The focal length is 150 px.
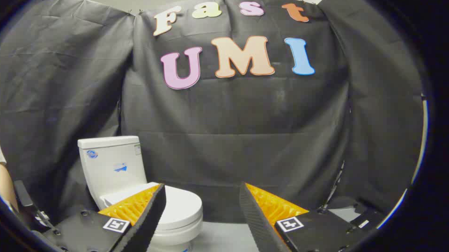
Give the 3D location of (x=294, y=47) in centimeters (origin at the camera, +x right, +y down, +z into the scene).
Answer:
(44.6, -54.5, 75.0)

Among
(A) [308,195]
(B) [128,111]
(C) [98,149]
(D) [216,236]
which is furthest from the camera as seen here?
(B) [128,111]

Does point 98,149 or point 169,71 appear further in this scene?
point 169,71

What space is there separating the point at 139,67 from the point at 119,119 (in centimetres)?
45.9

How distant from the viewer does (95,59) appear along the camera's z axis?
66.9cm

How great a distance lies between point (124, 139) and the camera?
2.105 ft

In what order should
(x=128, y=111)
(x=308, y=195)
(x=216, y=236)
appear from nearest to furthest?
(x=216, y=236) < (x=308, y=195) < (x=128, y=111)

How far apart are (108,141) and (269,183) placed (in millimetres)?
889

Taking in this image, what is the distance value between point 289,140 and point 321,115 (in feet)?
0.896

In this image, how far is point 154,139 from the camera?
0.919m

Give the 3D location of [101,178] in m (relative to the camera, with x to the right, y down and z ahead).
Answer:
(-0.541, 0.275, 0.478)

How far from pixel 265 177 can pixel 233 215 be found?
1.197 feet

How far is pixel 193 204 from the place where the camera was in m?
0.455

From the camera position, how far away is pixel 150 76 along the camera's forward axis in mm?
928

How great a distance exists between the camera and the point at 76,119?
578mm

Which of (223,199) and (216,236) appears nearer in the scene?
(216,236)

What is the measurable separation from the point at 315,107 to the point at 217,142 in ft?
2.033

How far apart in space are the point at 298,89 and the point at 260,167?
0.550 metres

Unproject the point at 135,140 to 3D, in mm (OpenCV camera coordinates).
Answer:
(-473, 90, 719)

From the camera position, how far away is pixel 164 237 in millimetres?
319

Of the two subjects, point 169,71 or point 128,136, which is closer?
point 128,136

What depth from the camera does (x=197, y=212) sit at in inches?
16.25

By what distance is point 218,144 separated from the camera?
868 millimetres
